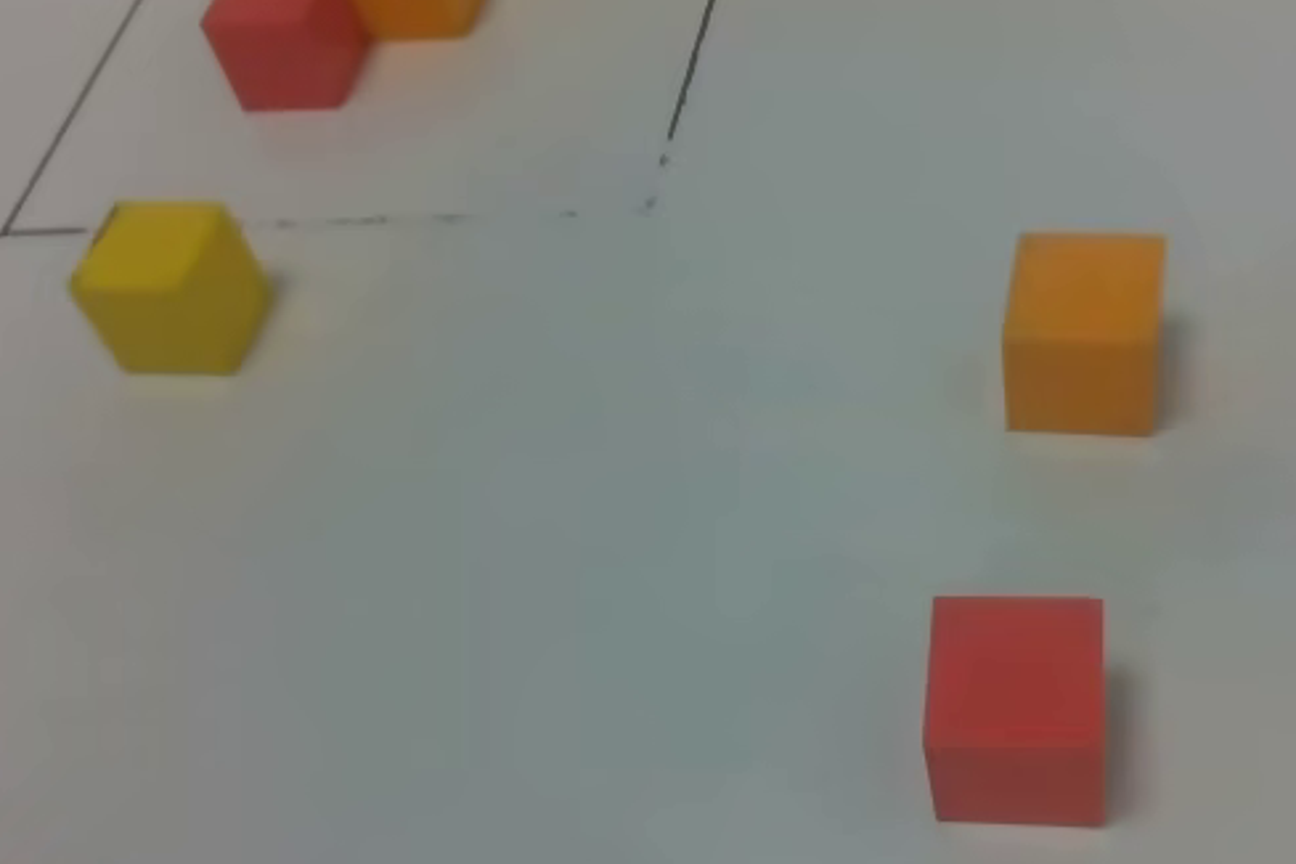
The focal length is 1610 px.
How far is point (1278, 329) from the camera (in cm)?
47.3
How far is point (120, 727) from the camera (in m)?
0.447
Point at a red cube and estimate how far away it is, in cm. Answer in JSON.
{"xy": [1016, 706], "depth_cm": 36.6}
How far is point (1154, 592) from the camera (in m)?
0.424
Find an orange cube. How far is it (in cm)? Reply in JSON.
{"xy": [1087, 329], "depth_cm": 42.9}
